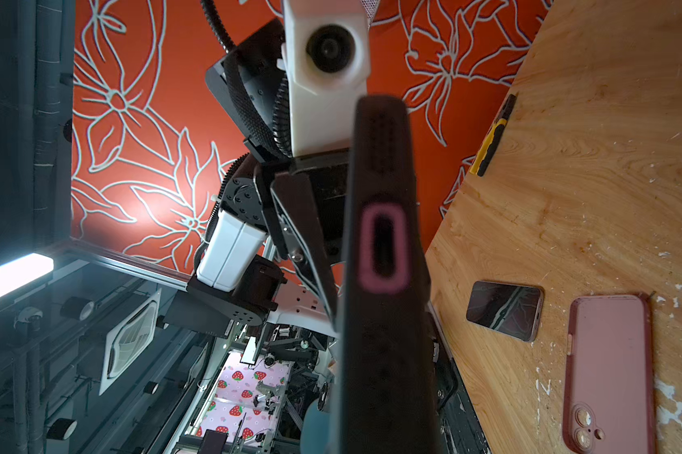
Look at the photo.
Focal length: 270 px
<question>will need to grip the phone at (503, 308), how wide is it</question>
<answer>0.070 m.</answer>
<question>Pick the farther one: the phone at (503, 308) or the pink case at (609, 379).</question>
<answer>The phone.</answer>
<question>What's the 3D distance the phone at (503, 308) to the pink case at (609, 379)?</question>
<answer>0.163 m.</answer>
